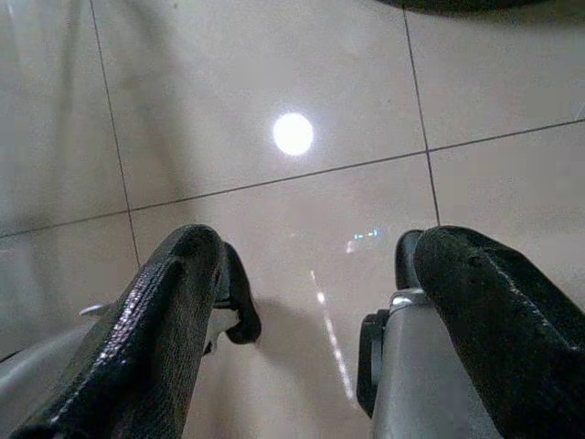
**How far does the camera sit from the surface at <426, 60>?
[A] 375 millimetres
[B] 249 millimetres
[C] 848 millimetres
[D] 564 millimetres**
D

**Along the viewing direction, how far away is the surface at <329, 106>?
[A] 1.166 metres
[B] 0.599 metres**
B

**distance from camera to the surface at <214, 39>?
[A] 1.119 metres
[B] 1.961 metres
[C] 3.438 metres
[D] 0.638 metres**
D

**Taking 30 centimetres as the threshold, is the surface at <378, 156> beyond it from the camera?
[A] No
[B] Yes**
B

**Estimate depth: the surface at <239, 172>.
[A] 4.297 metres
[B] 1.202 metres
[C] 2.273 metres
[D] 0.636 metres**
D

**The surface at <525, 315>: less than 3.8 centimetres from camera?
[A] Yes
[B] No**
B

